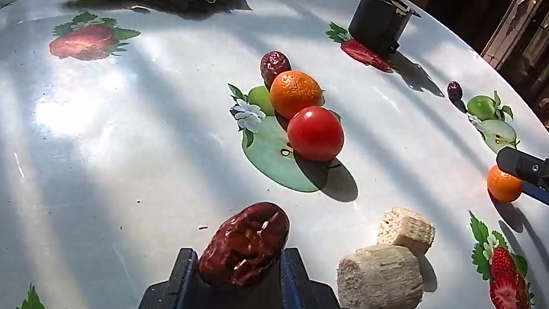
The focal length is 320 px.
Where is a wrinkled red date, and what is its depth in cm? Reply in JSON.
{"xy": [244, 246], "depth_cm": 11.0}
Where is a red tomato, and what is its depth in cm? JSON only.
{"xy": [316, 131], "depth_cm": 16.2}
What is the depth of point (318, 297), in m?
0.08
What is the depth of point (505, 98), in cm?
26.9
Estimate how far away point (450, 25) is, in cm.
102.9
